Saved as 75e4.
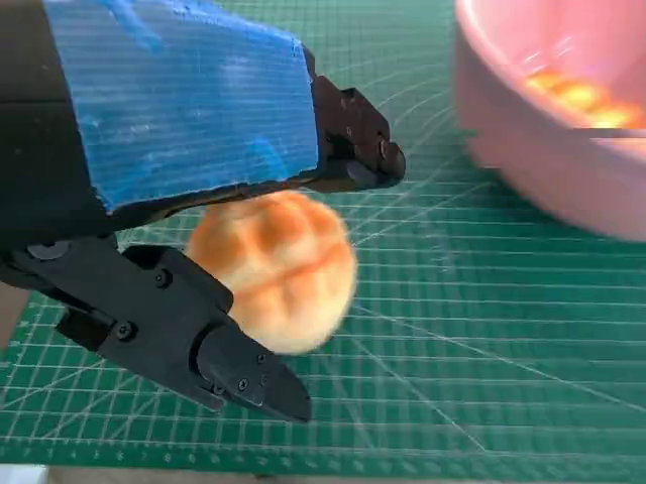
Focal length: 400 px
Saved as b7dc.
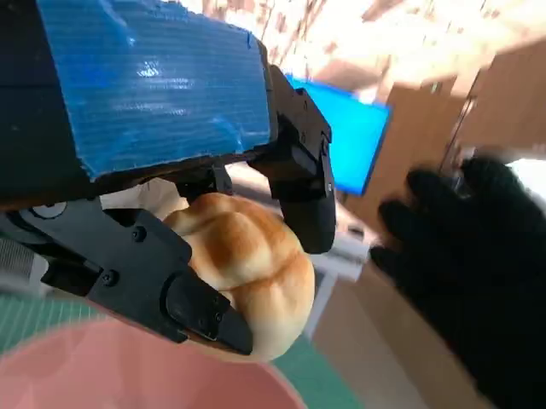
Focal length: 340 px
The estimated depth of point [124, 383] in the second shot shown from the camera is 24.8 centimeters.
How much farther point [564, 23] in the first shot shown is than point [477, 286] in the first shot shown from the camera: 4.6 centimeters.
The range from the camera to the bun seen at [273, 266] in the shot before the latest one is 14.9 centimeters.
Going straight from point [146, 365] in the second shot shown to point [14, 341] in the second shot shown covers 14.8 centimeters.
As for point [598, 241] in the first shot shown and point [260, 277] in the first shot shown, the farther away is point [598, 241] in the first shot shown.
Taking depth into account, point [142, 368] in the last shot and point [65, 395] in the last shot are 5.2 centimeters apart.
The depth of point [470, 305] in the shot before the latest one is 18.9 centimeters.
